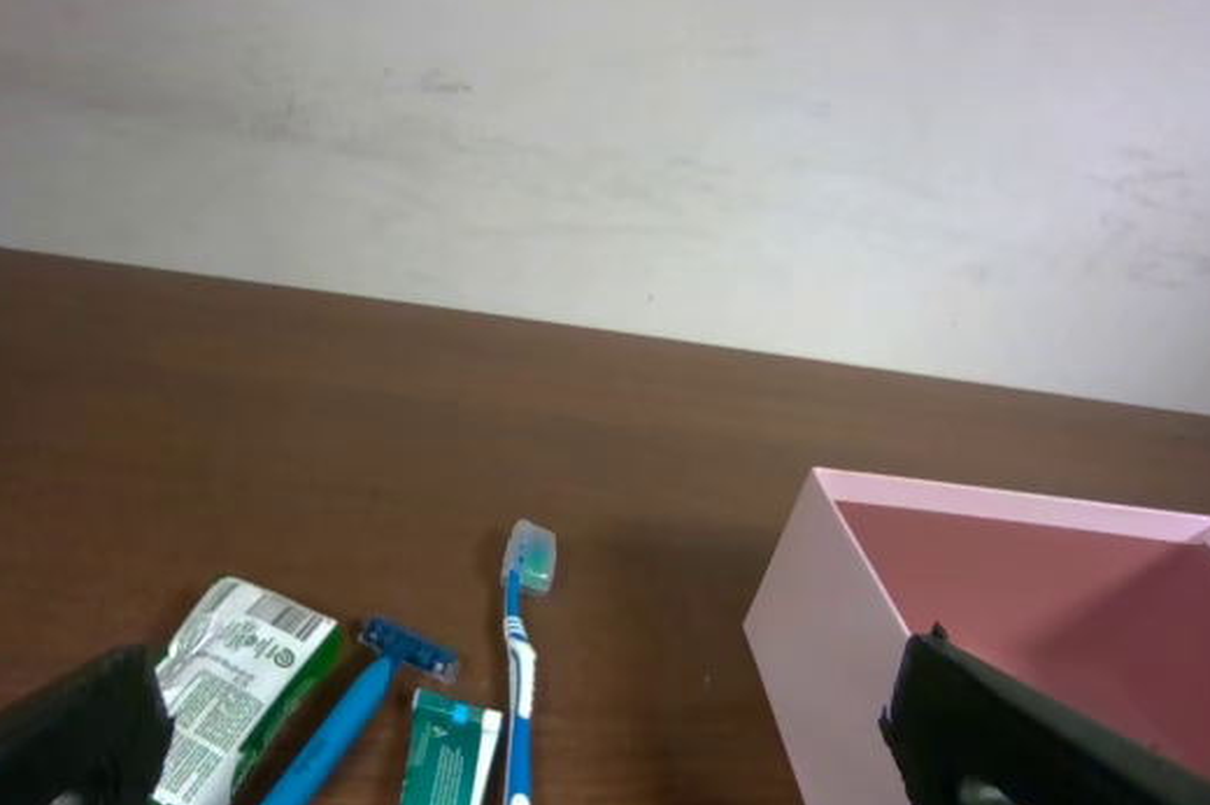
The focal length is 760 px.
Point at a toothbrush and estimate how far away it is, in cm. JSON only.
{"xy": [529, 559], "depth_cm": 35.3}
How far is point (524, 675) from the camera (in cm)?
29.8
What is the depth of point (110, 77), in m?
0.533
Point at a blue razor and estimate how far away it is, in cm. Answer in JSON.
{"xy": [406, 647], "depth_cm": 30.0}
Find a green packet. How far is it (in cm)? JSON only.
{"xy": [457, 727], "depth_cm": 27.3}
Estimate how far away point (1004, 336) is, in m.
0.654
